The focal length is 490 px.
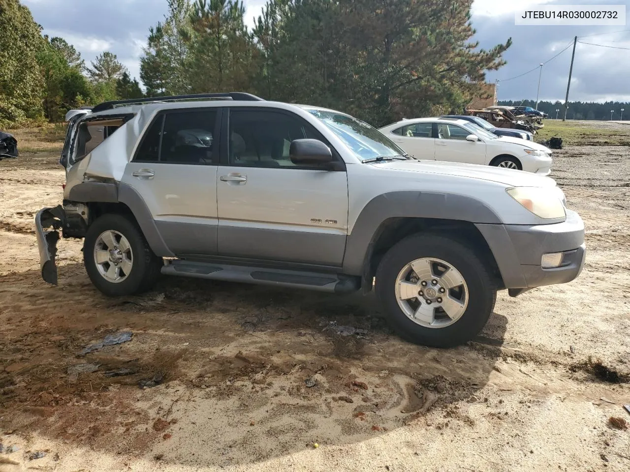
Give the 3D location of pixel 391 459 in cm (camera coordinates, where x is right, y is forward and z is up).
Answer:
(39, 246, -114)

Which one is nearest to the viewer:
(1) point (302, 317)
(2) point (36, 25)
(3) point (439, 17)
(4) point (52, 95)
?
(1) point (302, 317)

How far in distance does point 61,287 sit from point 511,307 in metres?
4.59

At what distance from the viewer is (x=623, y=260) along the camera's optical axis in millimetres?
5938

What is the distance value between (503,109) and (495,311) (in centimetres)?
2959

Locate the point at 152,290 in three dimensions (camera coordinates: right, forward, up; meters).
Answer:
(-1.68, 5.03, -0.56)

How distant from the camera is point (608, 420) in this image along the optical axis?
2.79 metres

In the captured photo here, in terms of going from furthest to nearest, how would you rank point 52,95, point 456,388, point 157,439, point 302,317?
point 52,95
point 302,317
point 456,388
point 157,439

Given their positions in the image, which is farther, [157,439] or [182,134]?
[182,134]

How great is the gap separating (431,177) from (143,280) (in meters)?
2.86

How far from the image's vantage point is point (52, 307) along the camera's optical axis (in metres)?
4.61

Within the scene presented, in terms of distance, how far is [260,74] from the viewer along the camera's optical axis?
72.3 feet

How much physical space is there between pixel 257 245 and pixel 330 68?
1834cm

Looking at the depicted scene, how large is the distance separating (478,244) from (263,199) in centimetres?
174

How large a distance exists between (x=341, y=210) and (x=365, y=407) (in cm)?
150

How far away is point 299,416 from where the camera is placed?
2826mm

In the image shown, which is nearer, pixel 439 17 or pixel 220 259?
pixel 220 259

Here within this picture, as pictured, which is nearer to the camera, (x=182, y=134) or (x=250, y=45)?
(x=182, y=134)

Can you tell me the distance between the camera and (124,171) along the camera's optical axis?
457 cm

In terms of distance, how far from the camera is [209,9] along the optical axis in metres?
22.4

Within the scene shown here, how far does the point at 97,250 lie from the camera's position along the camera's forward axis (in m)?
4.79

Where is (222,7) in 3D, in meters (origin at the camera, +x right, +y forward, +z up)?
(-4.26, 22.41, 10.56)

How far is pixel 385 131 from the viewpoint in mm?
12242
